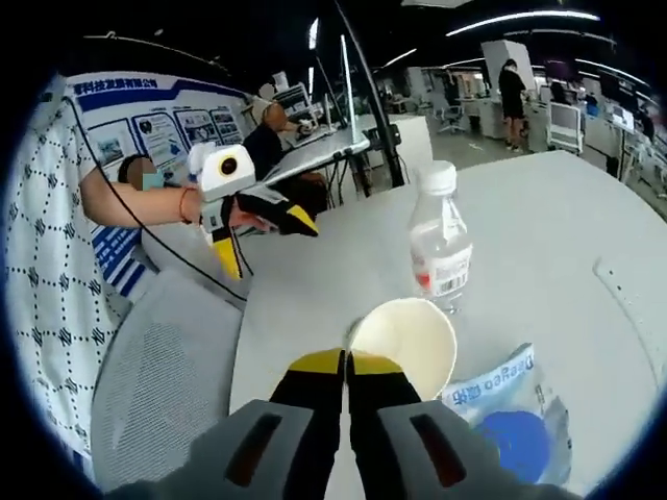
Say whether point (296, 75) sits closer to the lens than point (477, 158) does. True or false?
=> False
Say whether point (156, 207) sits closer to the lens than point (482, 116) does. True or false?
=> True
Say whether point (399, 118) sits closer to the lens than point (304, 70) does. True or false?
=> True
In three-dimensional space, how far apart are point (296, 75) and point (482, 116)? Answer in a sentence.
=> Point (482, 116) lies at a distance from point (296, 75) of about 12.6 feet.
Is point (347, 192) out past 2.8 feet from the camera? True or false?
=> True
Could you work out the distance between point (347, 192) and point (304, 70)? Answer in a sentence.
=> Point (347, 192) and point (304, 70) sit about 12.8 feet from each other.
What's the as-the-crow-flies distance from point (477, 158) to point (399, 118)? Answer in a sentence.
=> As the crow flies, point (477, 158) to point (399, 118) is 4.8 feet.
